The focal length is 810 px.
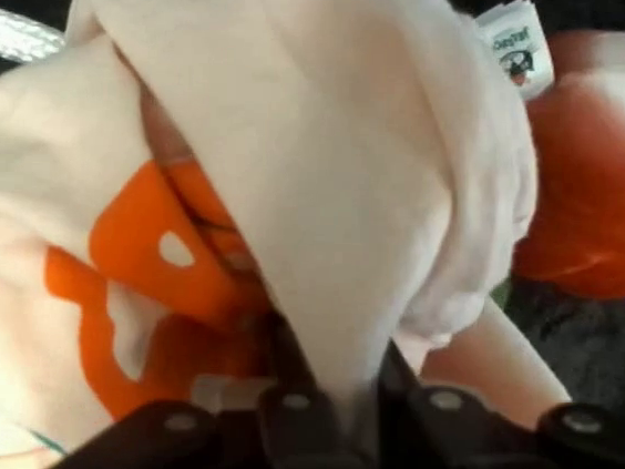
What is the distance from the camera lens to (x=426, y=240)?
147 millimetres

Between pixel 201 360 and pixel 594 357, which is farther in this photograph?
pixel 594 357

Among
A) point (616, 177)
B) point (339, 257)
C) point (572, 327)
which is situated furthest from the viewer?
point (572, 327)

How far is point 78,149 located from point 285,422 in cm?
6.8

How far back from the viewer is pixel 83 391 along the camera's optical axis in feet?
0.487

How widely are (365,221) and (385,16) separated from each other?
0.120 feet

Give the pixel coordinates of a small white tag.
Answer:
(514, 51)

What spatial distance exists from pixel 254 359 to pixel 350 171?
0.040 metres

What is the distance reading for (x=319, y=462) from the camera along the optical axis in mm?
105

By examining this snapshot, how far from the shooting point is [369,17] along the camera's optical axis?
0.491 ft

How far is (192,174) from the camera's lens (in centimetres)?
15.2

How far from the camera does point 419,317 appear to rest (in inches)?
6.21

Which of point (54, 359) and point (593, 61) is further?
point (593, 61)

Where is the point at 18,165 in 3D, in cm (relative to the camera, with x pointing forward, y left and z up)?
(15.2, 5.7, 1.4)

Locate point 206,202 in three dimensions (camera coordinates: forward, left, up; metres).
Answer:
(0.152, 0.020, 0.006)

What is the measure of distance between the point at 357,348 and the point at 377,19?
0.192 ft

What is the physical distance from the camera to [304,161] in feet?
0.484

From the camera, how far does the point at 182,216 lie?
5.88 inches
